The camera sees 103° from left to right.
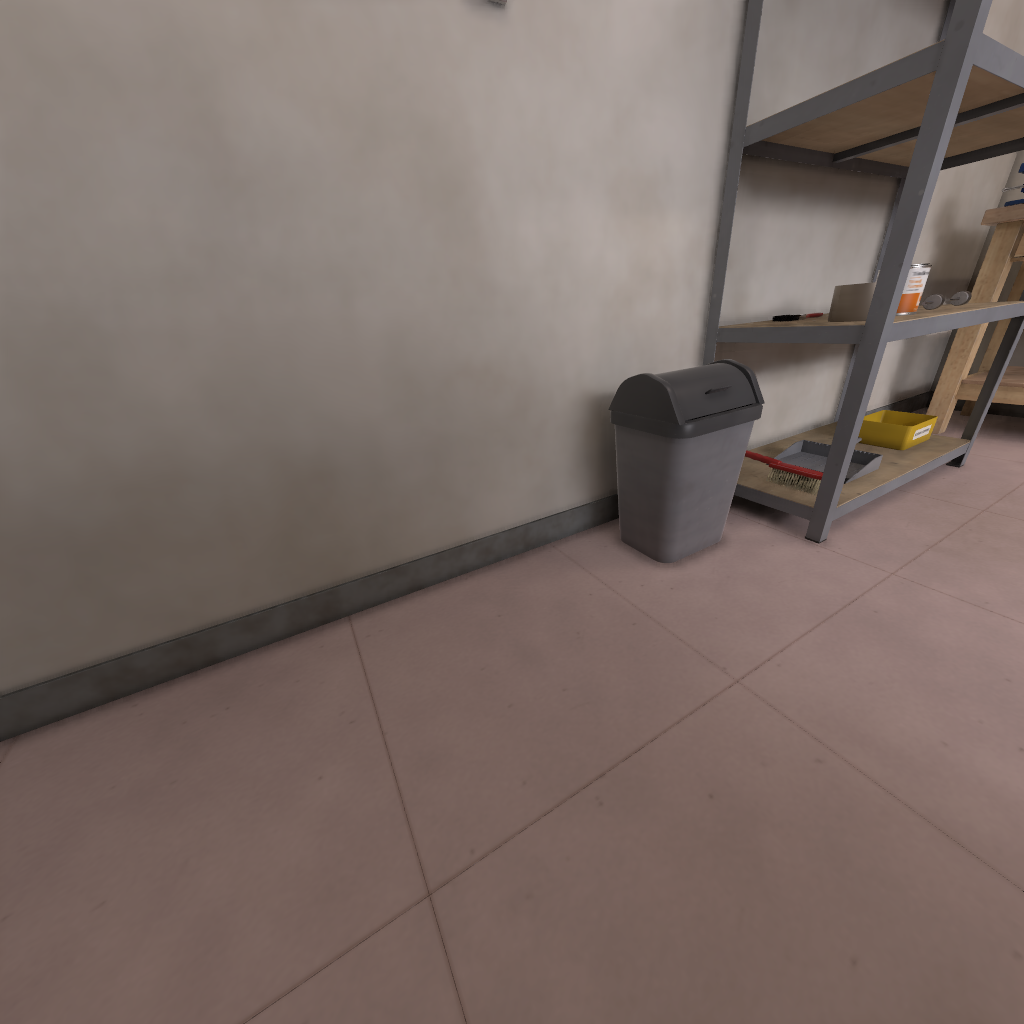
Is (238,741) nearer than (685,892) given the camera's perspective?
No

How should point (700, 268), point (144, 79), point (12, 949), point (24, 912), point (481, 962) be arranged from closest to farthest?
1. point (481, 962)
2. point (12, 949)
3. point (24, 912)
4. point (144, 79)
5. point (700, 268)

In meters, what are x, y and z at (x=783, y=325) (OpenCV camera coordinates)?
(0.733, -0.503, 1.085)

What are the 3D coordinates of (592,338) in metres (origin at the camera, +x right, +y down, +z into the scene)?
(0.215, -0.464, 1.076)

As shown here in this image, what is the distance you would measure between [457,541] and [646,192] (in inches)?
39.59

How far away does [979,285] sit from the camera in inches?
65.26

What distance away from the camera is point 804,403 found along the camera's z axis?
1696 mm

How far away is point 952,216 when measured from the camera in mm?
1750

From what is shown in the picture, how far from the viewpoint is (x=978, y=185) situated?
69.50 inches

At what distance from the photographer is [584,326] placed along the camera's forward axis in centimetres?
105.1

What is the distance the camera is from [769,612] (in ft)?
2.969

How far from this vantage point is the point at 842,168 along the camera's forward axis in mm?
1290

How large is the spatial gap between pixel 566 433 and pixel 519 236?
48.3 centimetres

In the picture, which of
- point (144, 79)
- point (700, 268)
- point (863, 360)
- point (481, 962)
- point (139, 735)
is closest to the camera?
point (481, 962)

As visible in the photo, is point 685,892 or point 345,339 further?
point 345,339

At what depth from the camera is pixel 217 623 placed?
2.843 ft

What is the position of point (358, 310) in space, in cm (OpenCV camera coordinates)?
(-30.2, -39.6, 79.1)

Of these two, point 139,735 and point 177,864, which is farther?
point 139,735

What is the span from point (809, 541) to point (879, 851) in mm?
828

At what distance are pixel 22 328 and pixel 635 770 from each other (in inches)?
44.44

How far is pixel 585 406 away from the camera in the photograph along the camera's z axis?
1.143m

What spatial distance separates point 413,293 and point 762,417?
1.411 meters

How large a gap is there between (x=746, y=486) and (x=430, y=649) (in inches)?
42.60
